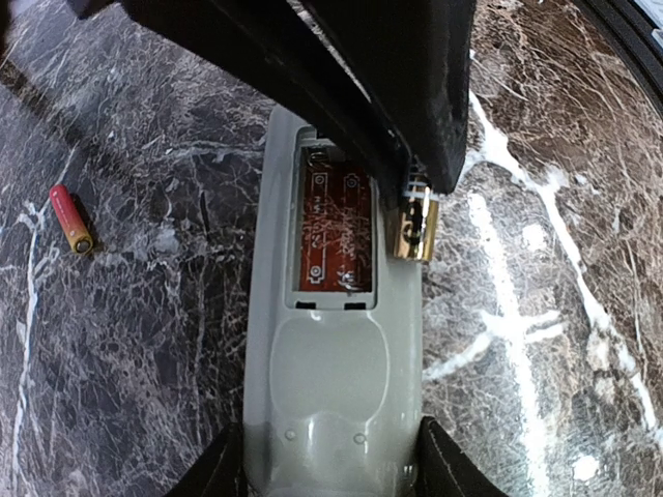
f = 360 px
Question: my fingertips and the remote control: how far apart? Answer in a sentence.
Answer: The gap is 2.3 centimetres.

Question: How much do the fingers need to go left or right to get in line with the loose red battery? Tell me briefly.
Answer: Probably 11.4 centimetres to the left.

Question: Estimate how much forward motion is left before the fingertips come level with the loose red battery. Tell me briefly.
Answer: 6.2 centimetres more.

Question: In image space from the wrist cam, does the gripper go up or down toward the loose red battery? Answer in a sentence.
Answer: It has to go up to point at the loose red battery.

